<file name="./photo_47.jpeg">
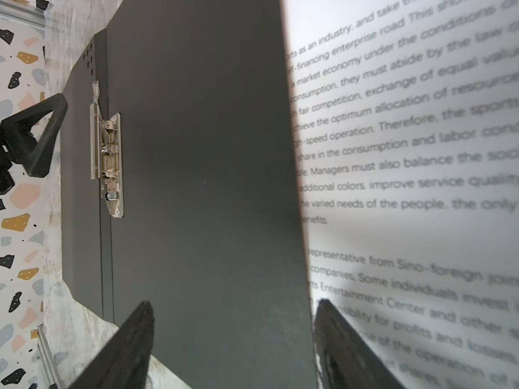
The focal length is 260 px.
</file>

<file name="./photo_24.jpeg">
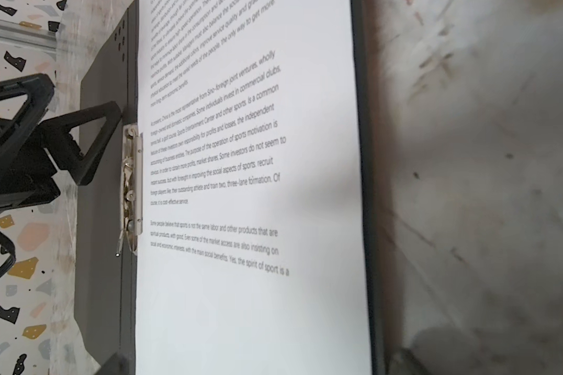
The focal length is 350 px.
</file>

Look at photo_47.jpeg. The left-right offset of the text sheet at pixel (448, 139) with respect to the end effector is 7 cm right.
